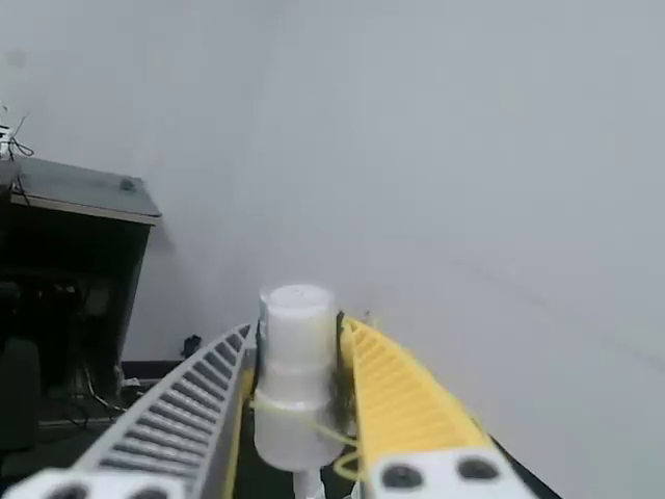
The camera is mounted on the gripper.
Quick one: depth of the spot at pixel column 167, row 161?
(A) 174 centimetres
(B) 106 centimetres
(A)
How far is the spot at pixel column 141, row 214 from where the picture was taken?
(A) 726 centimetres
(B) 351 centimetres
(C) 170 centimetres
(C)
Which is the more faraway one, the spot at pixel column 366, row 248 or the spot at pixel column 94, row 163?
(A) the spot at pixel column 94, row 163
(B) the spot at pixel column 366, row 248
(A)
